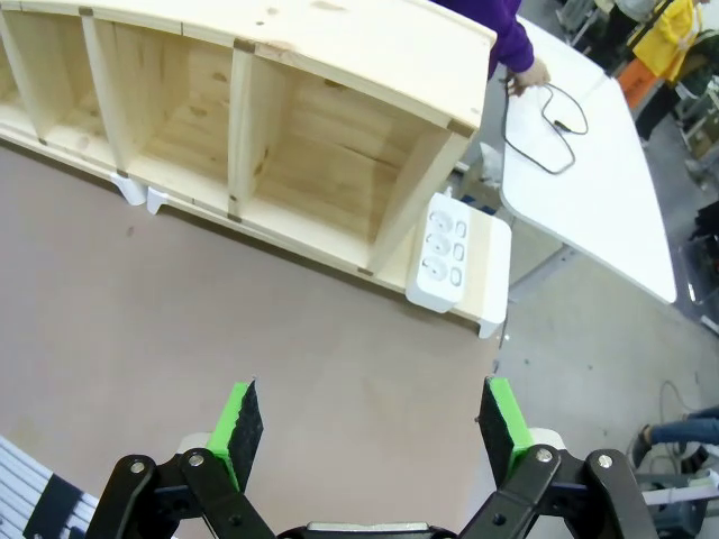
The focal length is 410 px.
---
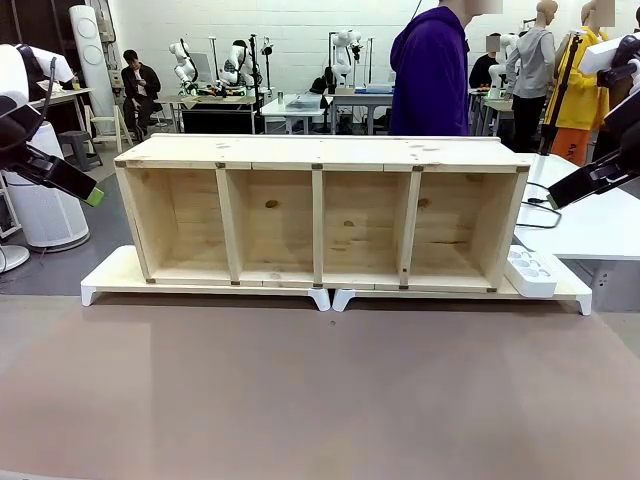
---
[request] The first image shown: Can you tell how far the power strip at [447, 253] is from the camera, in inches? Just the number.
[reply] 21.9
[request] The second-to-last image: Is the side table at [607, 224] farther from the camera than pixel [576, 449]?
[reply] No
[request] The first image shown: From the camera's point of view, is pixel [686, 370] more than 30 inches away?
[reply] Yes
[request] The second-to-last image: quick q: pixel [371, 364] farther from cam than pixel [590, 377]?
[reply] No
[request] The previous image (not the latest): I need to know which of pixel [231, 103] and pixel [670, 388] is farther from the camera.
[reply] pixel [670, 388]
